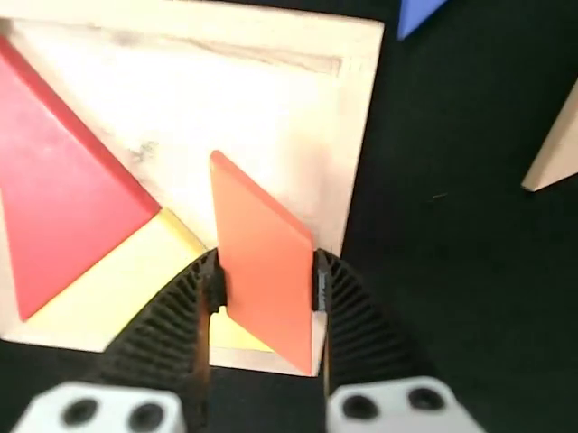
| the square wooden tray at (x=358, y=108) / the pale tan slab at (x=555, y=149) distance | 63 mm |
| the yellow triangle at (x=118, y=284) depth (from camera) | 146 mm |
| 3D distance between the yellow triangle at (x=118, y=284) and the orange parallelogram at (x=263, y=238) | 59 mm |
